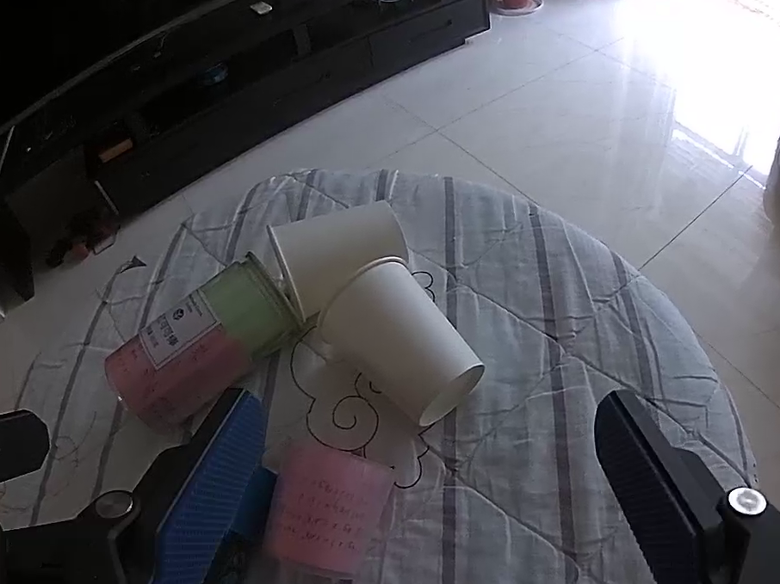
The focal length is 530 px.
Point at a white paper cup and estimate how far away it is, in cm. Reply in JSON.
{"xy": [380, 322], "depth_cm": 31.4}
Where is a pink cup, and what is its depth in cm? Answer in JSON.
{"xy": [332, 496], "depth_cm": 25.7}
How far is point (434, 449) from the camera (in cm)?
32.0
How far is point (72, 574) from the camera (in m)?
0.056
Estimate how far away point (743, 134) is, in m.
1.557
